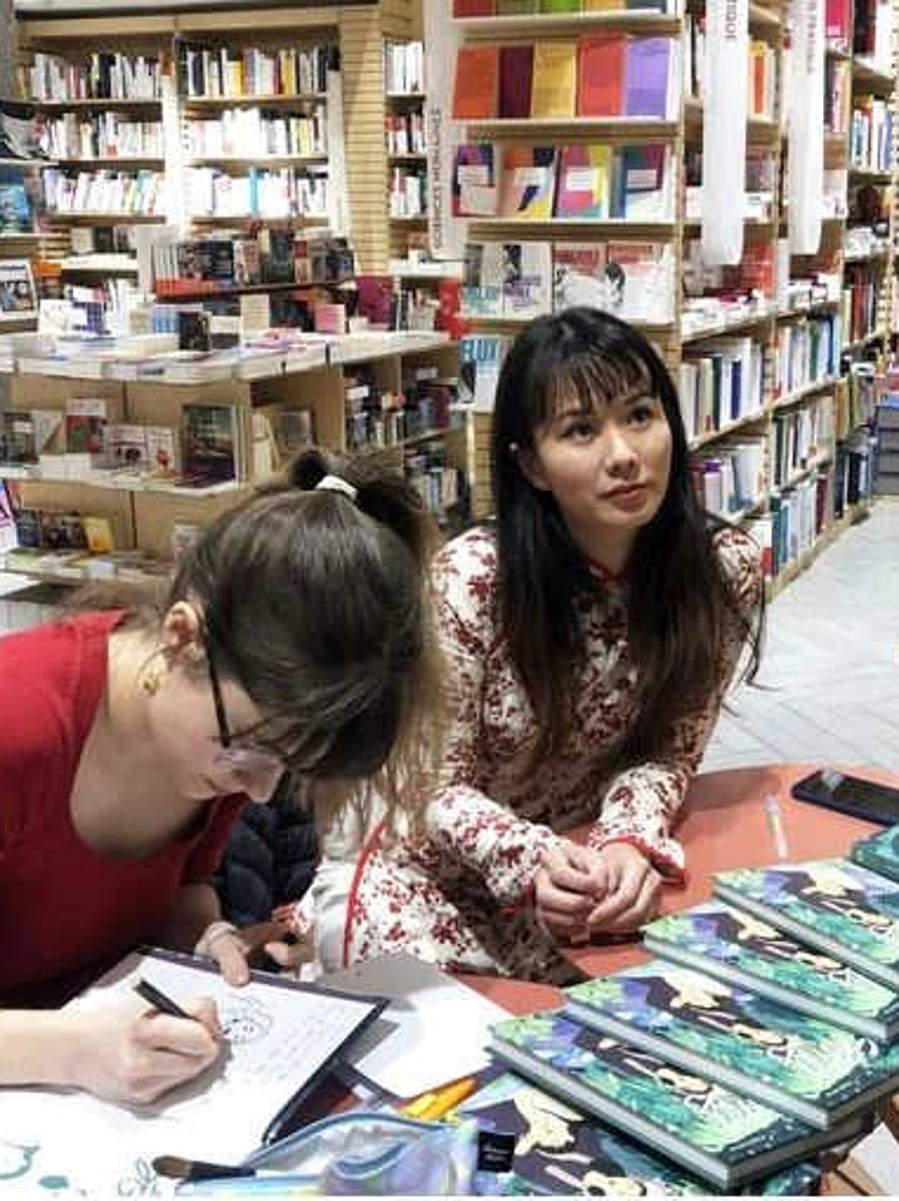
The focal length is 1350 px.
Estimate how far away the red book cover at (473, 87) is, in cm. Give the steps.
Edges: (477, 44), (474, 120)
Actual span across the line of sight ≈ 24.9 cm
Apparent span = √((477 - 474)² + (120 - 44)²) = 76 px
Distance = focal length · actual span / apparent span = 1350 · 24.9 / 76 = 442.3 cm
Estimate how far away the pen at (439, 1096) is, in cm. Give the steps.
Edges: (400, 1114), (476, 1077)
Actual span across the line of sight ≈ 7.3 cm
Apparent span = √((476 - 400)² + (1114 - 1077)²) = 85 px
Distance = focal length · actual span / apparent span = 1350 · 7.3 / 85 = 115.9 cm
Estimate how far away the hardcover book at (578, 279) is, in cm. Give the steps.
Edges: (578, 242), (578, 306)
Actual span across the line of sight ≈ 21.6 cm
Apparent span = 306 - 242 = 64 px
Distance = focal length · actual span / apparent span = 1350 · 21.6 / 64 = 455.6 cm
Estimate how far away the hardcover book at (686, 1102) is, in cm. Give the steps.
Edges: (490, 1035), (789, 1167)
Actual span across the line of sight ≈ 27.1 cm
Apparent span = √((789 - 490)² + (1167 - 1035)²) = 327 px
Distance = focal length · actual span / apparent span = 1350 · 27.1 / 327 = 111.9 cm
